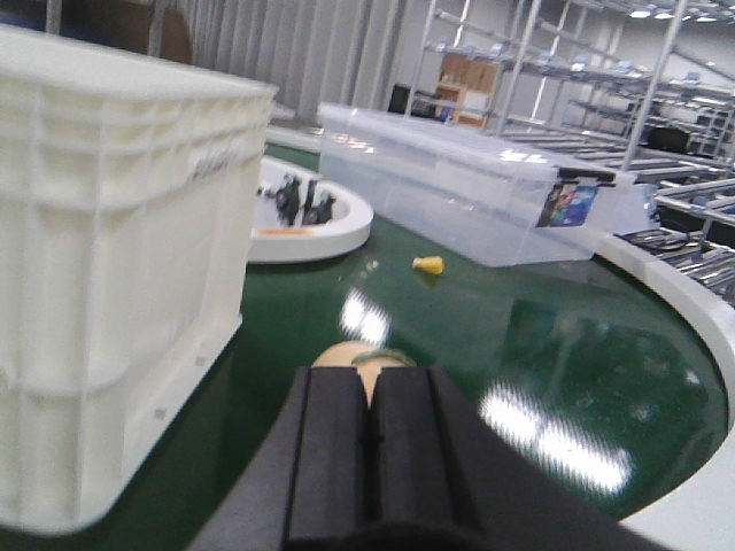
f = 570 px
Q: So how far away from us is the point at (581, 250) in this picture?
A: 1095 mm
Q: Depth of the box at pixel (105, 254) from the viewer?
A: 267 mm
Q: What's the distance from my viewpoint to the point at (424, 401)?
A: 102 mm
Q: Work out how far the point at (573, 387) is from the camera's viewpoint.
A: 578 mm
